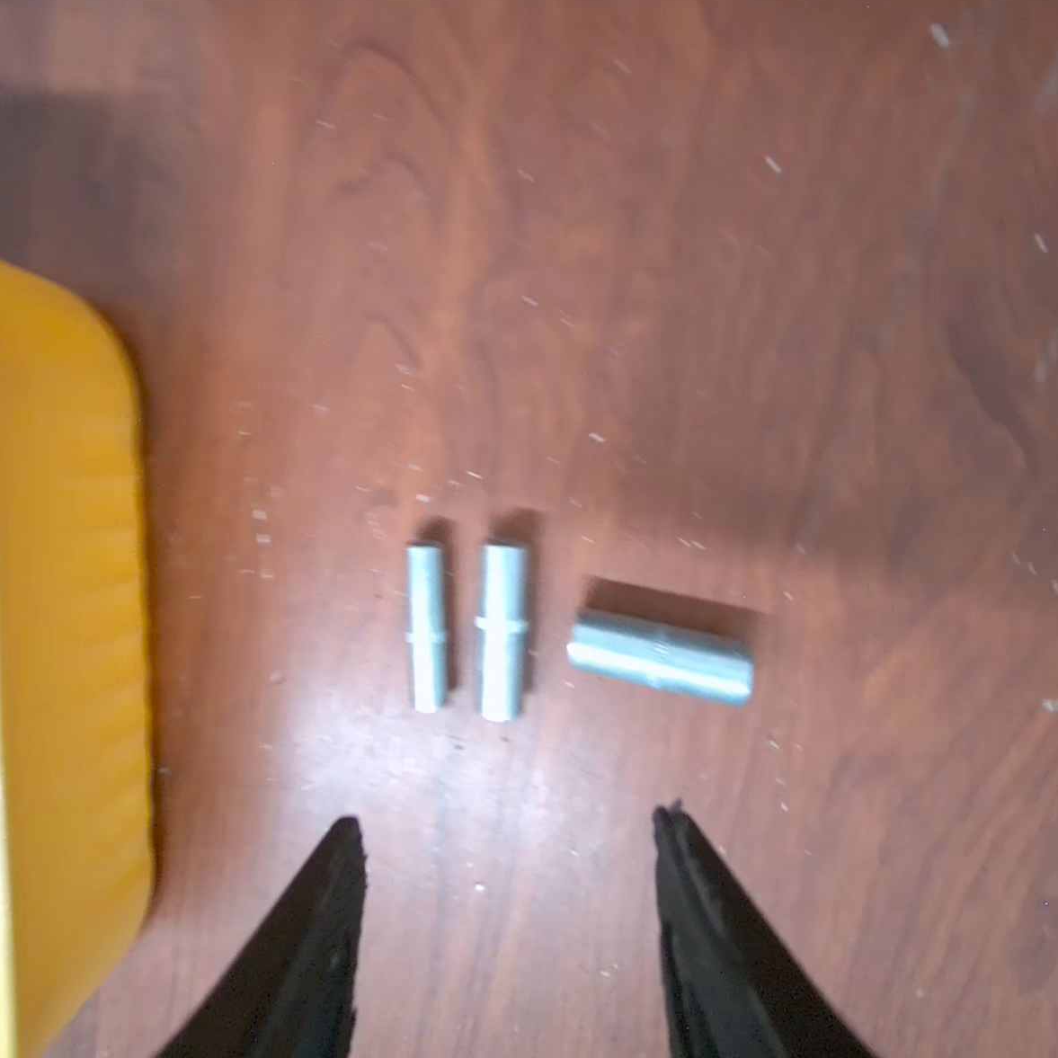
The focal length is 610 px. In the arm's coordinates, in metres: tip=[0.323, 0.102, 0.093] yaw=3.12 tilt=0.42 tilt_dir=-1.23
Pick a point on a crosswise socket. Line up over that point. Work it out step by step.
Crosswise socket: pixel (659, 656)
Going straight down, the gripper lands at: (571, 672)
Offset right in the image ≈ 0.025 m
Offset up in the image ≈ 0.010 m
Image right, in the arm's axes = (cos(yaw), sin(yaw)) = (cos(3.12), sin(3.12)) = (-1.000, 0.022)
Image up, in the arm's axes = (-sin(yaw), cos(yaw)) = (-0.022, -1.000)
Move = offset right * image right + offset up * image up = 0.025 * (-1.000, 0.022) + 0.010 * (-0.022, -1.000) = (-0.025, -0.009) m
New position = tip + move = (0.323, 0.102) + (-0.025, -0.009) = (0.298, 0.093) m
Distance to move = sqrt((-0.025)^2 + (-0.009)^2) = 0.027 m
Lined up before moving (within 0.02 m)? 0.027 >= 0.02, so no
